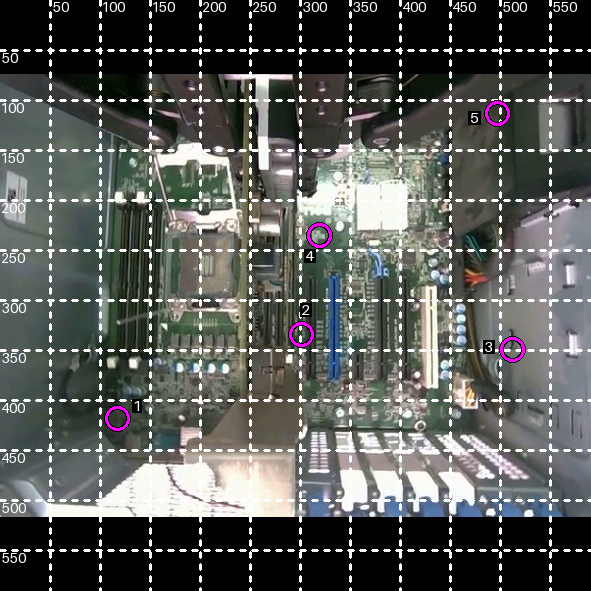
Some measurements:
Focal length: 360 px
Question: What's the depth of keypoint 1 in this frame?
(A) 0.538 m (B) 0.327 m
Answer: (B) 0.327 m

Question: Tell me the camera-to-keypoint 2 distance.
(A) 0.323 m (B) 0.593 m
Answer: (A) 0.323 m

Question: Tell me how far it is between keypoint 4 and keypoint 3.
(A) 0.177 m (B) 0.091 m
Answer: (A) 0.177 m

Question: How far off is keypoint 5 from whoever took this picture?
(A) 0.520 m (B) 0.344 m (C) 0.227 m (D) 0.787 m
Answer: (C) 0.227 m

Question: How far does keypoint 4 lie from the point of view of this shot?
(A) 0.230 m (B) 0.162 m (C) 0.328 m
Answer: (C) 0.328 m

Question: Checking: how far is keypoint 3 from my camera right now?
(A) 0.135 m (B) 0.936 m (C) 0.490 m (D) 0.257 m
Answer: (D) 0.257 m

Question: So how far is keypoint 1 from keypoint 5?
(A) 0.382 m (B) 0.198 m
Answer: (A) 0.382 m

